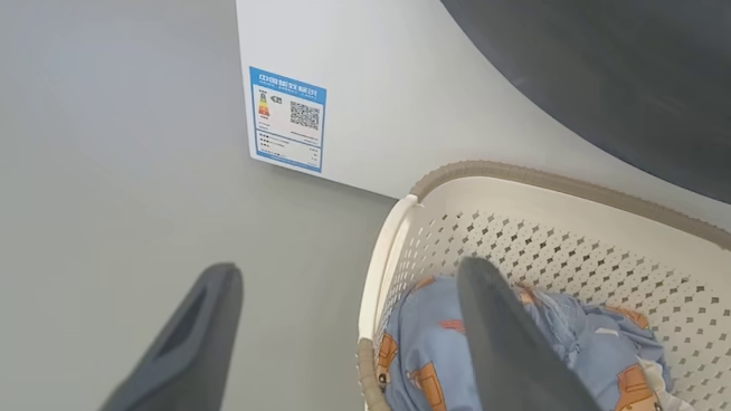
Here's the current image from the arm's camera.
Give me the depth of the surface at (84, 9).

62.9 centimeters.

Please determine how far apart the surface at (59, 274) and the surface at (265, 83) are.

23.2 centimeters.

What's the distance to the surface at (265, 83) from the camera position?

45.0 centimeters.

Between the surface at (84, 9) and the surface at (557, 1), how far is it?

55.8 centimeters.

